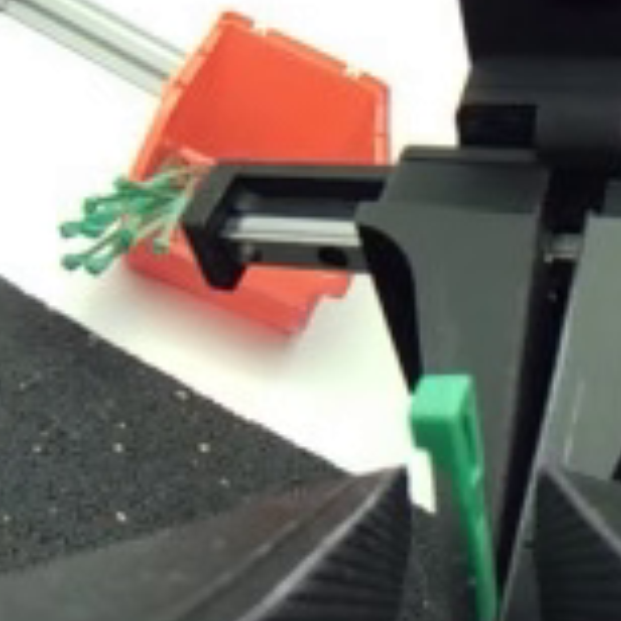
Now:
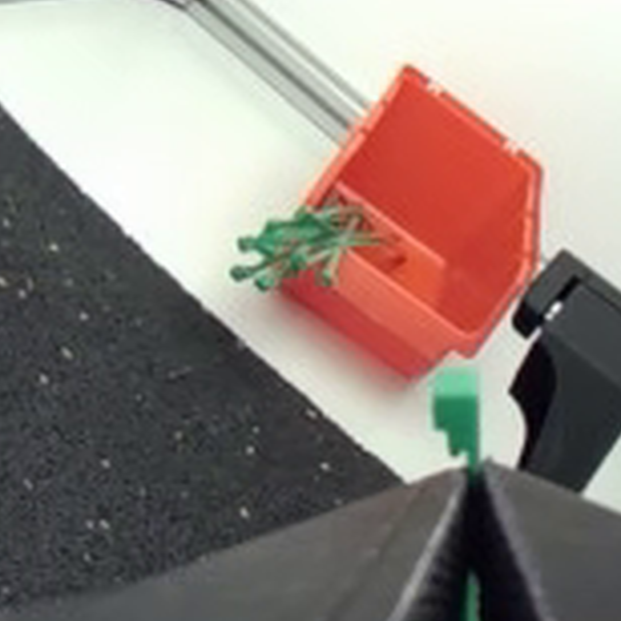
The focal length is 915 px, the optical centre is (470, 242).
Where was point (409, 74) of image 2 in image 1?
[230, 19]
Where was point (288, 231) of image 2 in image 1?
[111, 207]
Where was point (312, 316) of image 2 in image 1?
[164, 289]
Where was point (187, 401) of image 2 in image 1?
[42, 410]
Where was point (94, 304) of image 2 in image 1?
out of view
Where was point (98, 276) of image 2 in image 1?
out of view
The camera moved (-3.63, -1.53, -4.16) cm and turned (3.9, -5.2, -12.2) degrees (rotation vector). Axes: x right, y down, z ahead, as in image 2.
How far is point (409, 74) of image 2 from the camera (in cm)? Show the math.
In image 1: (230, 19)
Lens distortion: too large to triangulate
Depth by eye ~ 72.6 cm
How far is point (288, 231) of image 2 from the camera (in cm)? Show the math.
In image 1: (111, 207)
Lens distortion: too large to triangulate
Depth by eye ~ 49.9 cm
